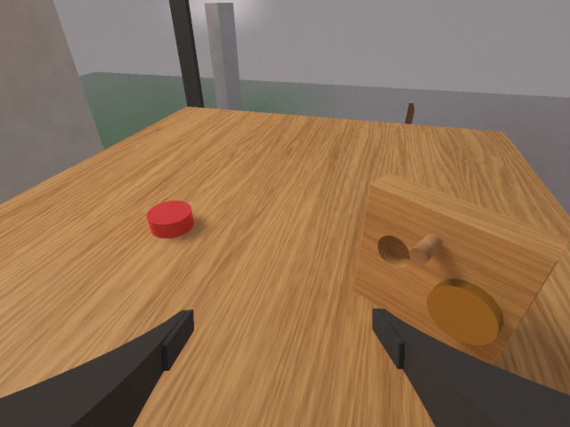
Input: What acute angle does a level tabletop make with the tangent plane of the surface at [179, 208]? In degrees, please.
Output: 0
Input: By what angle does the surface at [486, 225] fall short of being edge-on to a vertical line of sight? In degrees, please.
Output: 89
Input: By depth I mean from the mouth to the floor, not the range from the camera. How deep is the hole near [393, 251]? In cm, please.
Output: 1.3
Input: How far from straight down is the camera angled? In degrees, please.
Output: 56
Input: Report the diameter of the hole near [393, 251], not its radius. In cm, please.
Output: 2.4
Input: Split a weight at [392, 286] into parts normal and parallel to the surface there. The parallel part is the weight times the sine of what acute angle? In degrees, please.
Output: 90
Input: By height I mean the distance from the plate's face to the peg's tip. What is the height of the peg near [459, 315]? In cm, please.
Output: 0.8
